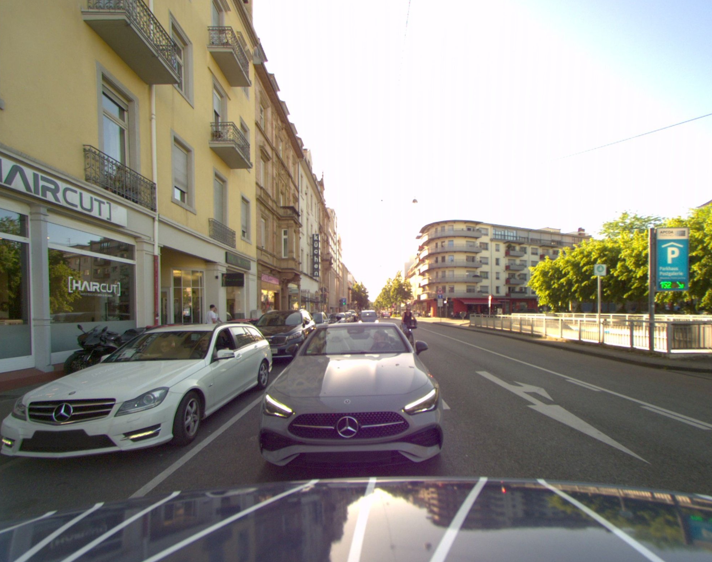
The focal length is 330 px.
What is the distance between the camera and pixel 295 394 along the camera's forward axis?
323 centimetres

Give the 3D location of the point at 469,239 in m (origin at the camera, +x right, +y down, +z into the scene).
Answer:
(21.63, -7.68, 61.68)

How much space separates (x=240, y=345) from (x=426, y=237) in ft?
201

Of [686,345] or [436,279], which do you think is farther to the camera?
[436,279]

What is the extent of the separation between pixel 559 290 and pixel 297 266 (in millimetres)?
24513

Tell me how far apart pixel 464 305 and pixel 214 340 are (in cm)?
5993

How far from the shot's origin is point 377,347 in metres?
5.05

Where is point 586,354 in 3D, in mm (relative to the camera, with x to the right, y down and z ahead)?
(8281, 2636, 11076)

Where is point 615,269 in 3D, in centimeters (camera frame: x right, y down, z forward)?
(2058, -91, 2495)

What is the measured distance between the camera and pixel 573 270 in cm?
2879

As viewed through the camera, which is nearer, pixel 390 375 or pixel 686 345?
pixel 390 375

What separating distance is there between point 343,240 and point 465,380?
7493cm

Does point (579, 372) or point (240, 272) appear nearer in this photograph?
point (579, 372)

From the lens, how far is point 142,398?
12.0 ft

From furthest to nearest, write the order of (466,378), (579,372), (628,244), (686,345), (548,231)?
(548,231), (628,244), (686,345), (579,372), (466,378)

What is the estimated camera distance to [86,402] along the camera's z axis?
352 cm

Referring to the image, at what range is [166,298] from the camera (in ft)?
45.2

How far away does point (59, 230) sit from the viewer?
7.83 meters

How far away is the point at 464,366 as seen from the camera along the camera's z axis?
9.03 meters

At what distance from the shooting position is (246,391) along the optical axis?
5.79 meters

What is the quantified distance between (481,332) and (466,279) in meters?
39.1

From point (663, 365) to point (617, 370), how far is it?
1.40 m

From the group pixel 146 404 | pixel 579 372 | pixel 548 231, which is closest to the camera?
pixel 146 404
